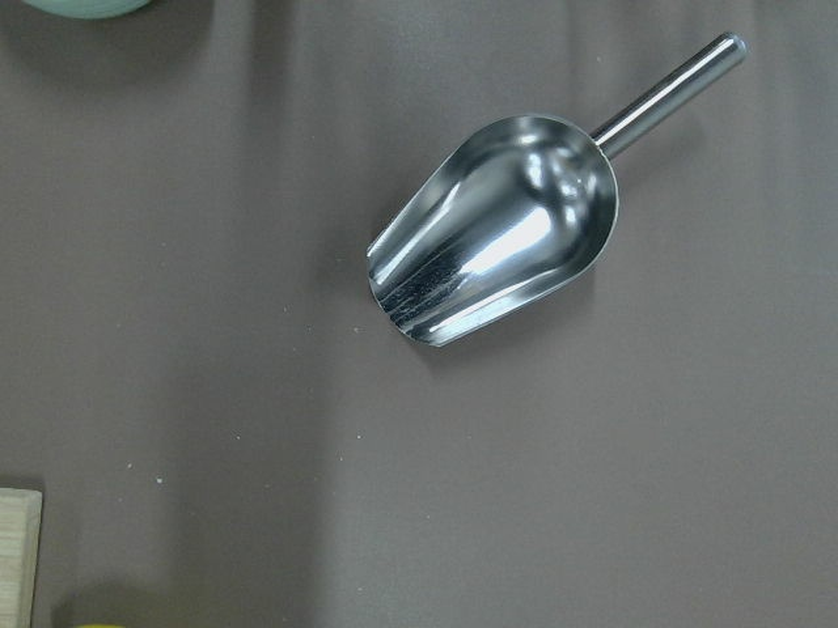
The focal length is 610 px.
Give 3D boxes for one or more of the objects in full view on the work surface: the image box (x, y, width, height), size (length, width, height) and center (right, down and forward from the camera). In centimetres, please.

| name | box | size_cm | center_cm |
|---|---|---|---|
| metal scoop | [367, 33, 379, 314] | [25.5, 9.7, 3.8] | [8.7, -7.5, 35.3] |

